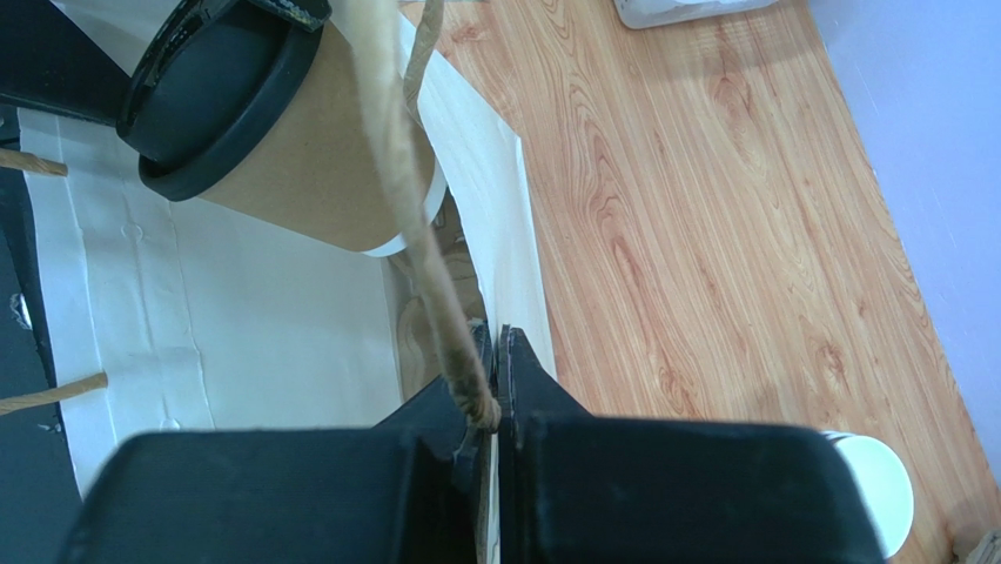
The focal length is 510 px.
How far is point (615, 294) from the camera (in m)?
0.475
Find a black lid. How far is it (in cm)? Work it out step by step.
Pixel: (227, 59)
Opposite edges: (148, 48), (269, 129)
Size in the image = sqrt((269 - 148)^2 + (129 - 48)^2) = 146 px
Real size ≈ 4.1 cm
Depth = focal length * real size / size in the image = 510 * 4.1 / 146 = 14.3 cm
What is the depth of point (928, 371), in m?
0.556
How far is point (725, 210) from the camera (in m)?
0.519
